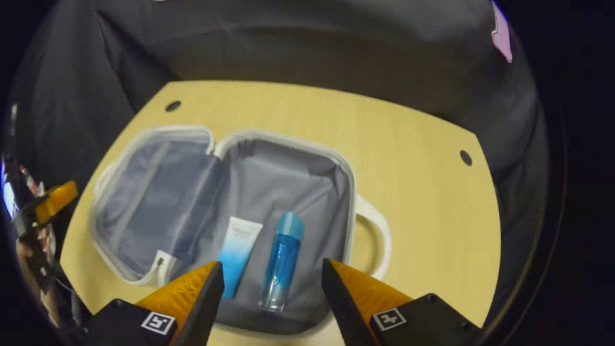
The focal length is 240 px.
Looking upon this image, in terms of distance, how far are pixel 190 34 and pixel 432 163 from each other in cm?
66.7

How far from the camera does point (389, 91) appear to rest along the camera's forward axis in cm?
61.6

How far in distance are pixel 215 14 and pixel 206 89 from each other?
248 millimetres

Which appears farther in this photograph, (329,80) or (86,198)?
(329,80)

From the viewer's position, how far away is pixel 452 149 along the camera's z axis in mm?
470

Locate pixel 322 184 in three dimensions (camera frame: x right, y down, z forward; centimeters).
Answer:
(2.3, 1.9, 35.8)

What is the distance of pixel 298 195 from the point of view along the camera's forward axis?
34.8 cm

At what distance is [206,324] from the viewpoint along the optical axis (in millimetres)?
85

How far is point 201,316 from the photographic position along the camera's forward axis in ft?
0.264

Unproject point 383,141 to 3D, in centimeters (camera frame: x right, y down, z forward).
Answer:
(15.5, -7.3, 45.8)

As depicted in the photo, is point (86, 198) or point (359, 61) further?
point (359, 61)

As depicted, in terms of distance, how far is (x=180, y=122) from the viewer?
0.479 metres

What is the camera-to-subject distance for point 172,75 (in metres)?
0.536

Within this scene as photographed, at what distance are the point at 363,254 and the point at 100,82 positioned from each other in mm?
814

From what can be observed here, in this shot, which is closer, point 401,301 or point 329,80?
point 401,301

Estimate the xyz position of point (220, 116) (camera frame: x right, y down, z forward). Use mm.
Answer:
(-190, -148, 488)

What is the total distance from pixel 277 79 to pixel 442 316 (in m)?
0.688

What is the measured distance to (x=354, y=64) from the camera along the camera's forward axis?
563mm

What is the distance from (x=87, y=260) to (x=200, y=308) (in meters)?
0.388

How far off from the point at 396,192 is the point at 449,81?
0.442 metres

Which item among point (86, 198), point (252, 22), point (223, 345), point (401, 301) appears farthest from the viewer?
point (252, 22)

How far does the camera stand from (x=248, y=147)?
35.5 centimetres

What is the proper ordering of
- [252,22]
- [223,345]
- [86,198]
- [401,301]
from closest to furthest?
1. [401,301]
2. [223,345]
3. [86,198]
4. [252,22]
